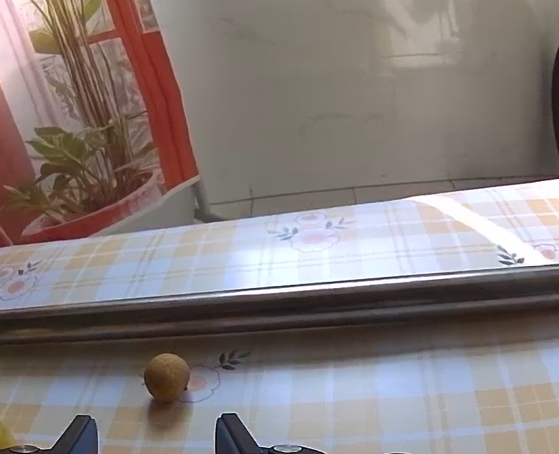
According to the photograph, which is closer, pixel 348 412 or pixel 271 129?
pixel 348 412

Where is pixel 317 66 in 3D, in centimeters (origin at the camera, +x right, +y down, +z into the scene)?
(11.3, -42.1, 130.7)

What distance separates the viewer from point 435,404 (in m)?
0.258

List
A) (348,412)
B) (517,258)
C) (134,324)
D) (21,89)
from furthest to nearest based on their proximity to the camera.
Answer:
(21,89)
(517,258)
(134,324)
(348,412)

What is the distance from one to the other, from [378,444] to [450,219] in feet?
0.747

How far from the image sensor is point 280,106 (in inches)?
53.54

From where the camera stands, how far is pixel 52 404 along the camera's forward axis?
0.959 feet

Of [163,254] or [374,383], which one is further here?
[163,254]

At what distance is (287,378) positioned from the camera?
291 millimetres

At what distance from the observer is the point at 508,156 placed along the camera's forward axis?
1403 mm

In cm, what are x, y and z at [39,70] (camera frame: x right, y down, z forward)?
(-45.6, -32.8, 91.4)

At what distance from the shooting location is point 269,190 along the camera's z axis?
4.875 ft

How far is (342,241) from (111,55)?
0.812 meters

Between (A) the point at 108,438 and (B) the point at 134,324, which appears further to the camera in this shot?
(B) the point at 134,324

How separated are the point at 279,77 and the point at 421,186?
1.632ft

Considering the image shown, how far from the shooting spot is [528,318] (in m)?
0.299

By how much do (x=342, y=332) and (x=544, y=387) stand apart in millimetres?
131

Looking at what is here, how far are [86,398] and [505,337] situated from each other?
26.6 centimetres

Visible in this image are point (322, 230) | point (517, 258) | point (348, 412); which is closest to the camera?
point (348, 412)

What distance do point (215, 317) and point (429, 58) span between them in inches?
46.80

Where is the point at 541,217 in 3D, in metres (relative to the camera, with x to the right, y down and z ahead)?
(0.227, -0.016, 0.400)

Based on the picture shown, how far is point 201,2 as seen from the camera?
121.5 cm

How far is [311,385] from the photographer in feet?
0.930
